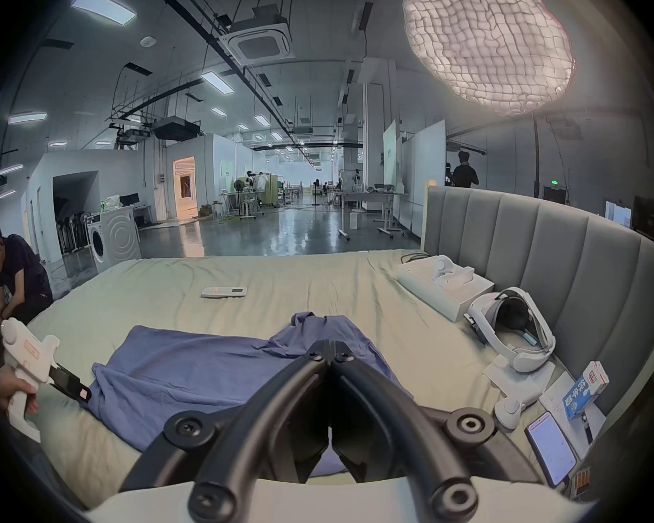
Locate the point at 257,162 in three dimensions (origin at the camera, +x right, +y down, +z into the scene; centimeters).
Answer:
(-252.0, -358.6, 657.0)

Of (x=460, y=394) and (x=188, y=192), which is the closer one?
(x=460, y=394)

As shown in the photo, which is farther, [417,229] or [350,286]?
[417,229]

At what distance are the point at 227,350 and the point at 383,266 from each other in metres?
0.68

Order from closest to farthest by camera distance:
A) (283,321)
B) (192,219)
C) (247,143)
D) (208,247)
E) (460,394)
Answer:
(460,394), (283,321), (208,247), (192,219), (247,143)

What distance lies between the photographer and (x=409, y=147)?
3.29 meters

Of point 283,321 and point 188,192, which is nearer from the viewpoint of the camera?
point 283,321

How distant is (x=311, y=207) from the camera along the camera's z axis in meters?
6.43

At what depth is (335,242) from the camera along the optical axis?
121.19 inches

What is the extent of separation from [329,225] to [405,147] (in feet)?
7.46

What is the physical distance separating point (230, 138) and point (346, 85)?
4584 mm

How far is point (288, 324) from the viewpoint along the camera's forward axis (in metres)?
0.50

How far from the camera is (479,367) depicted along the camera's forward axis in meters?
0.32

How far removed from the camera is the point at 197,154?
5586 millimetres

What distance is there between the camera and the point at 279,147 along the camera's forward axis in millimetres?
6382

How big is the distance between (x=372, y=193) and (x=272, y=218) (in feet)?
10.03

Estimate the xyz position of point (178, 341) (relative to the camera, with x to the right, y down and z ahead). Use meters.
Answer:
(-0.367, 0.201, 0.397)

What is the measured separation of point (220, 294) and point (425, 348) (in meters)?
0.62

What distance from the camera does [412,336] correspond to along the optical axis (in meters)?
0.44

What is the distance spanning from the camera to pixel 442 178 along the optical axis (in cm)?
226.8

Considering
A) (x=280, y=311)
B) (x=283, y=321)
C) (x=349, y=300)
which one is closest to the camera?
(x=283, y=321)

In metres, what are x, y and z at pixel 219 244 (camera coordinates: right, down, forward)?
(-1.893, -0.282, 3.268)

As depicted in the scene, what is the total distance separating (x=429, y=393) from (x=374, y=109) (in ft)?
21.99
